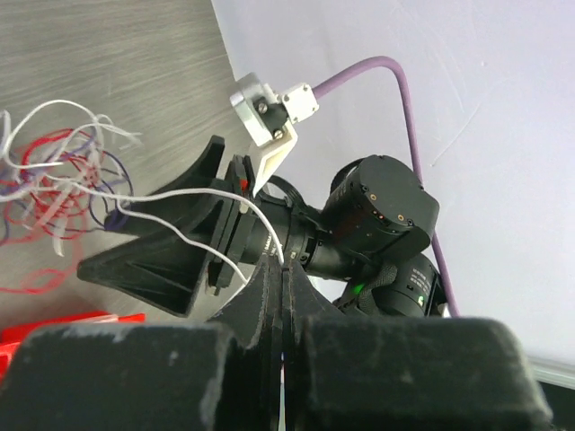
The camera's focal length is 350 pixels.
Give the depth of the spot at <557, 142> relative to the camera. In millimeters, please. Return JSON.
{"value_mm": 485}
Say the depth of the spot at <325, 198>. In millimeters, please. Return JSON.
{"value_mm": 730}
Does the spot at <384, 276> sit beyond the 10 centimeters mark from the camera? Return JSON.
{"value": true}
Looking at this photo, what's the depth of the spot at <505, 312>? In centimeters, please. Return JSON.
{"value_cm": 66.4}
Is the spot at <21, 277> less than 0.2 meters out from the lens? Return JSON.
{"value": false}
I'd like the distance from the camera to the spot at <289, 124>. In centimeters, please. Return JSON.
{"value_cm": 22.9}
